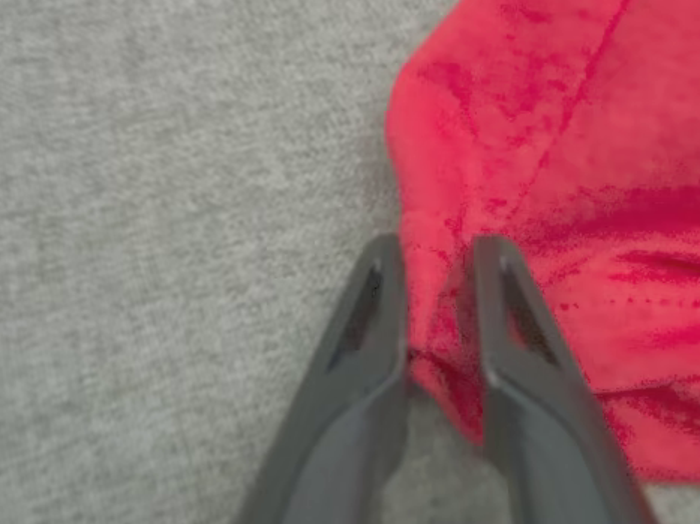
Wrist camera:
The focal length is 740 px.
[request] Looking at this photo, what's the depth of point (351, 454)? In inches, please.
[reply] roughly 2.8in
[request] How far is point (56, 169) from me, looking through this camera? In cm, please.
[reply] roughly 10.7cm
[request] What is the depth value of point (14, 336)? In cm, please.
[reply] roughly 9.7cm
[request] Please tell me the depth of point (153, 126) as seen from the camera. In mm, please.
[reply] roughly 111mm
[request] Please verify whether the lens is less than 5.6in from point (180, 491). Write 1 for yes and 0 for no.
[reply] 1
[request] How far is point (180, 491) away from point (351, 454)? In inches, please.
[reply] roughly 1.2in
